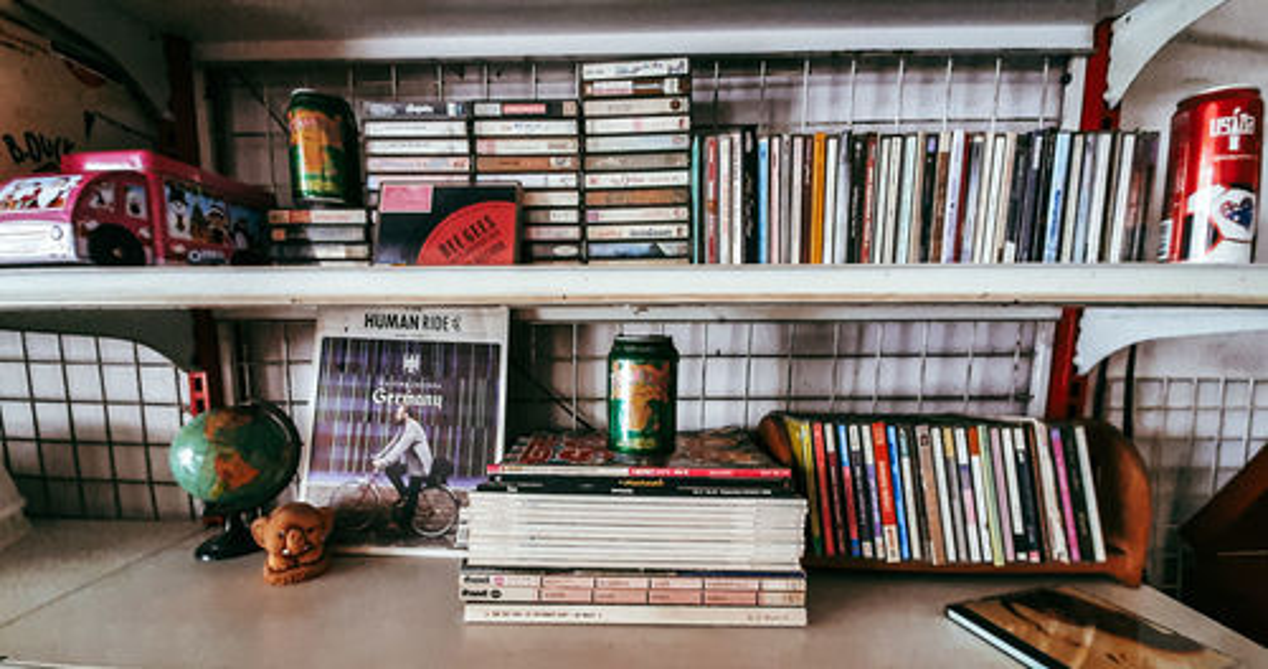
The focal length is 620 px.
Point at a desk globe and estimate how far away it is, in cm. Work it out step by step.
Pixel: (234, 467)
Edge pixels: (211, 558), (252, 404)
Size in pixels = sqrt((252 - 211)**2 + (558 - 404)**2) = 159 px
Physical size ~ 16.0 cm
Distance from the camera = focal length * physical size / size in pixels = 620 * 16.0 / 159 = 62.4 cm
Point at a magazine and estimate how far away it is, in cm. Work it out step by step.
Pixel: (404, 421)
Edge pixels: (368, 551), (434, 307)
Size in pixels = sqrt((434 - 368)**2 + (551 - 307)**2) = 253 px
Physical size ~ 28.2 cm
Distance from the camera = focal length * physical size / size in pixels = 620 * 28.2 / 253 = 69.1 cm
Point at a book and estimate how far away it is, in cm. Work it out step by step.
Pixel: (632, 614)
Edge pixels: (462, 611), (805, 617)
Size in pixels = sqrt((805 - 462)**2 + (617 - 611)**2) = 343 px
Physical size ~ 30.2 cm
Distance from the camera = focal length * physical size / size in pixels = 620 * 30.2 / 343 = 54.6 cm
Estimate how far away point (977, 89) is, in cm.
72.3
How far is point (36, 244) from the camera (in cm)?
51.1
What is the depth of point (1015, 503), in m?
0.619
